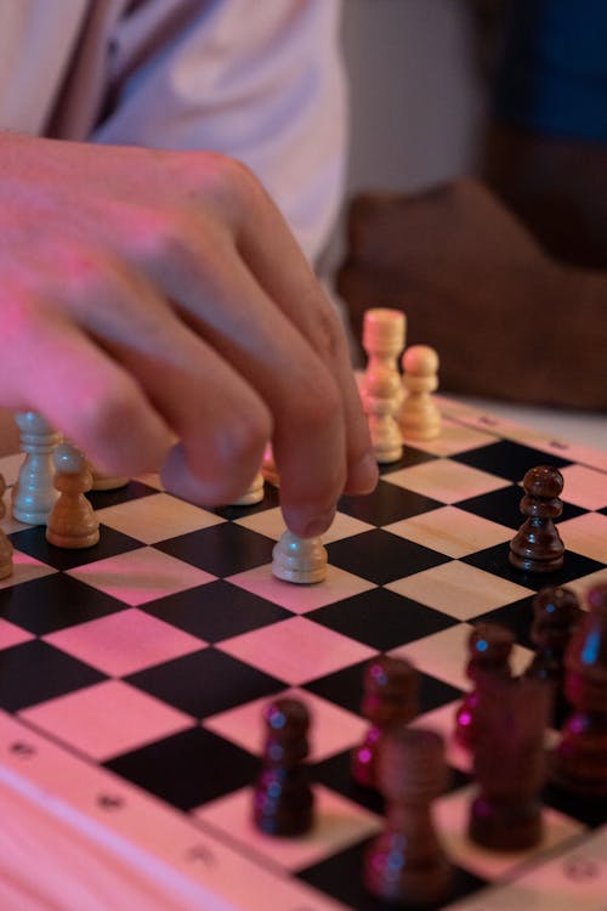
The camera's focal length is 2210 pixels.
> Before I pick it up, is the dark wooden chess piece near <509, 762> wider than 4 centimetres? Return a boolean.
false
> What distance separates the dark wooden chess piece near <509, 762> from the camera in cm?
52.9 centimetres
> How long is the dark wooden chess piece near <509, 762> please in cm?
4.1 centimetres
